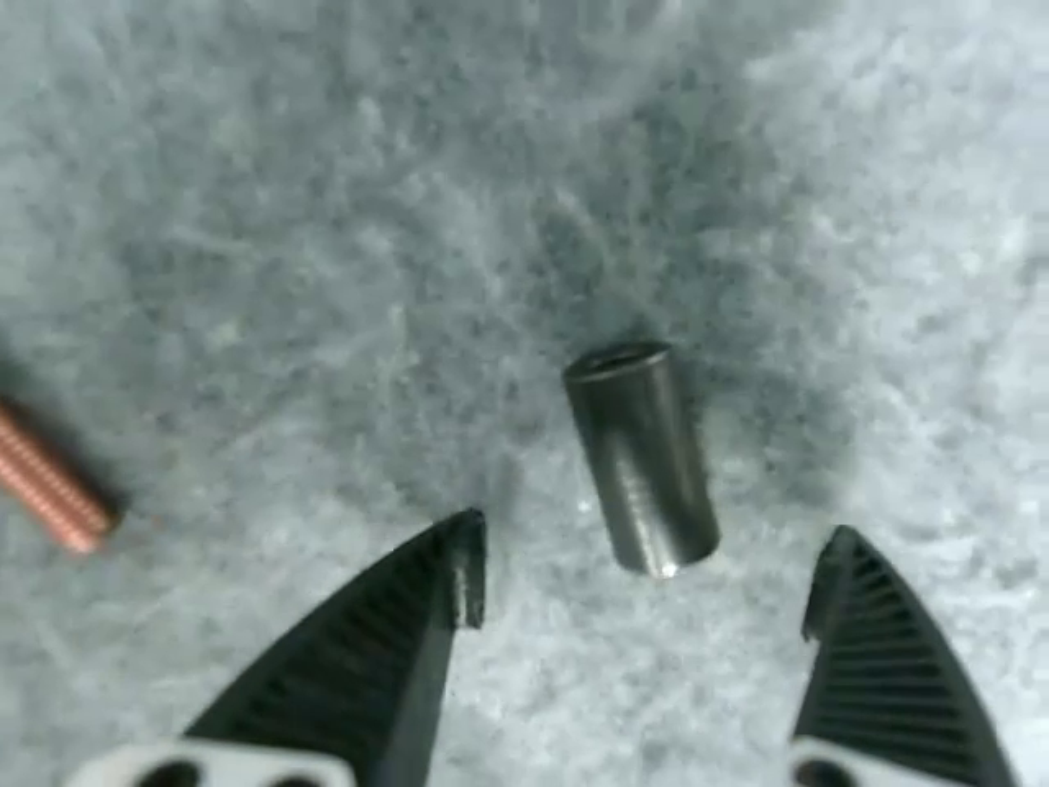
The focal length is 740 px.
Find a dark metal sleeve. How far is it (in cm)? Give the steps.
Location: (640, 458)
Edge pixels: (613, 343), (676, 569)
Size in pixels = sqrt((676 - 613)^2 + (569 - 343)^2) = 235 px
Real size: about 3.7 cm
Distance from the camera = focal length * real size / size in pixels = 740 * 3.7 / 235 = 11.7 cm
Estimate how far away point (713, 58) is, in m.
0.113
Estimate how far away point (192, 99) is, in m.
0.107
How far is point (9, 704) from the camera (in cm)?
12.1
